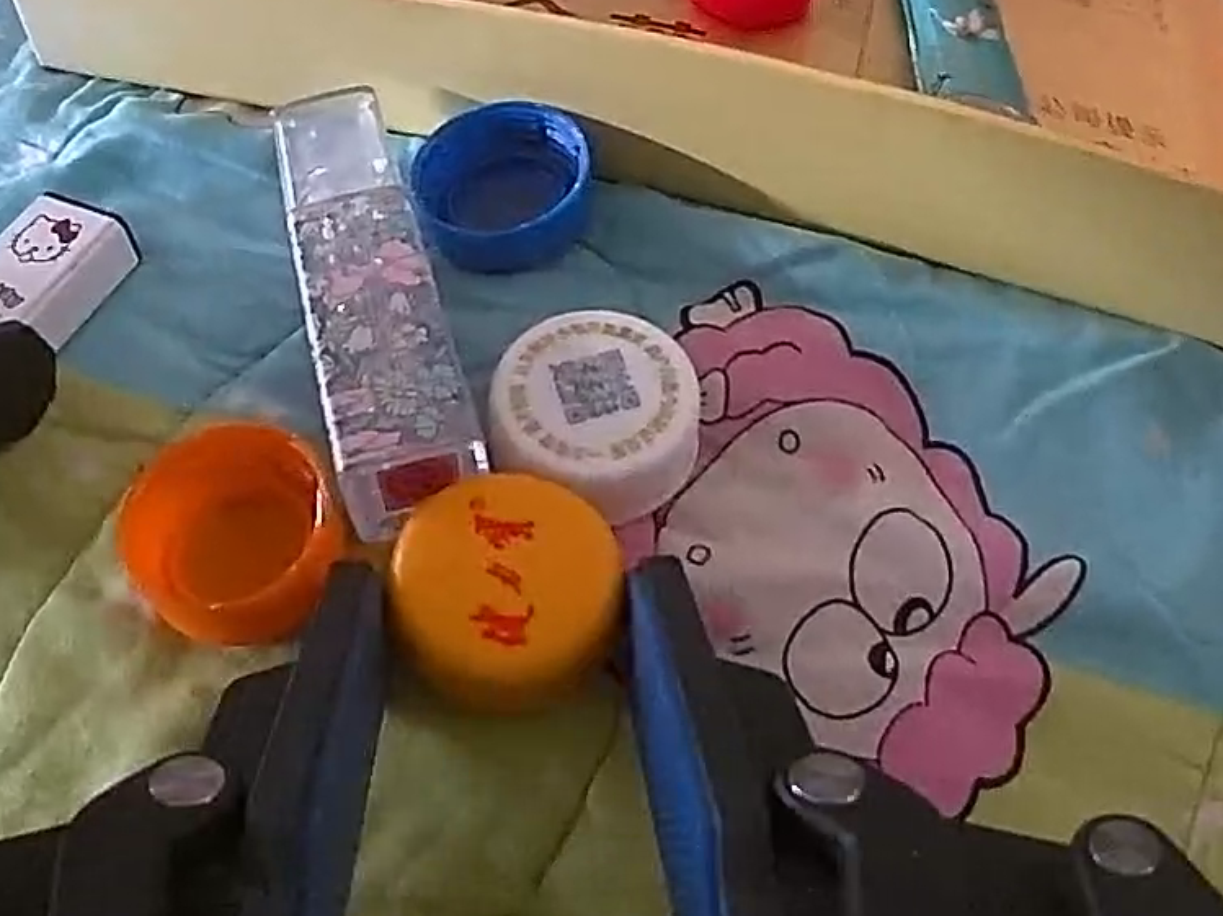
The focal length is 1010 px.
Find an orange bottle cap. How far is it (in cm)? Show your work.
Location: (506, 570)
Endpoints: (506, 474), (506, 709)
Size in pixels = 709 − 474 = 235 px
Actual size ≈ 2.9 cm
Distance = focal length × actual size / size in pixels = 1010 × 2.9 / 235 = 12.5 cm
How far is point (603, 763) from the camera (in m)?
0.12
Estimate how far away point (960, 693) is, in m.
0.12
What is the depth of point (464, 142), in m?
0.18
